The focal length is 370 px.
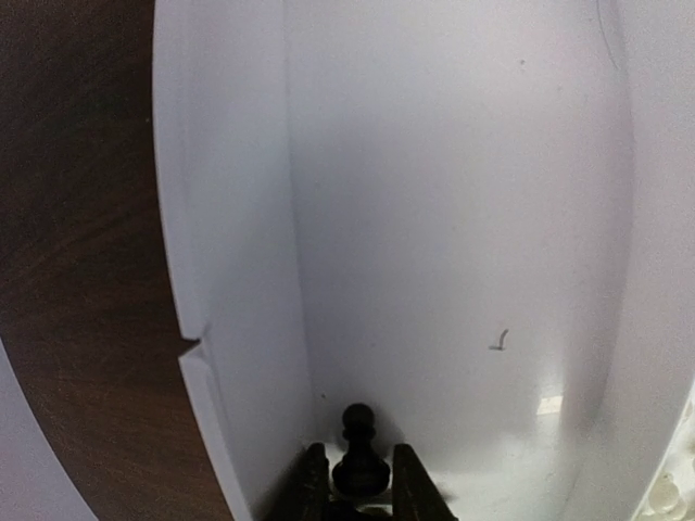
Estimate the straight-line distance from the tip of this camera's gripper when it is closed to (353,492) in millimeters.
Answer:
10

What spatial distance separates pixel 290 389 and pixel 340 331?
1.8 cm

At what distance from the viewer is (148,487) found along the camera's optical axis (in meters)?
0.146

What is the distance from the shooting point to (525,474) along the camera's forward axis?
8.5cm

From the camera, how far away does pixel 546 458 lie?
8.2cm

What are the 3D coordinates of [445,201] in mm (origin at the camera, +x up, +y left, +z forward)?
(15, -18, 74)

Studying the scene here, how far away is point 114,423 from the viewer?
5.38 inches

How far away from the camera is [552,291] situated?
7.2 cm

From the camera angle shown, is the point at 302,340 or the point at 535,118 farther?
the point at 302,340

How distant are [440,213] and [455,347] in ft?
0.102

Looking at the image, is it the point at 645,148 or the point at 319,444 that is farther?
the point at 319,444

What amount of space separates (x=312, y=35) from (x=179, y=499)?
194 millimetres

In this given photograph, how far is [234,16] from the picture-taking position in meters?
0.052

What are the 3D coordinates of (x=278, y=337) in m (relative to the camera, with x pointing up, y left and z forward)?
(-0.014, 0.017, 0.076)

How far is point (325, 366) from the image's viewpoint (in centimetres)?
9.1

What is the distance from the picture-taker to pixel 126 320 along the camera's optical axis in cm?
11.3

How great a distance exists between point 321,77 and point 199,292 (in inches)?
2.11

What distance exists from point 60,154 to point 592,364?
0.615 ft

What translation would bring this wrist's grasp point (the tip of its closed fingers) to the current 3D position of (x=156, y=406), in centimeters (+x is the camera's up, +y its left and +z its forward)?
(0.0, 7.9, 2.8)

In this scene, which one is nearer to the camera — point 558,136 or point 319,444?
point 558,136

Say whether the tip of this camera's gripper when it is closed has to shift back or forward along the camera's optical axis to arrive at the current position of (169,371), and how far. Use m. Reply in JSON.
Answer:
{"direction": "forward", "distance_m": 0.020}

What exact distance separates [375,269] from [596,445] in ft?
0.254

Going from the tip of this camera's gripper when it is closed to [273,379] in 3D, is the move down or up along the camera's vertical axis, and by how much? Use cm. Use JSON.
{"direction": "up", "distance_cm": 3.0}

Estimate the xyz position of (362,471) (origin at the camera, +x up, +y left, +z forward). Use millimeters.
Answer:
(-53, -1, 86)

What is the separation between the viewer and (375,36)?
0.068m
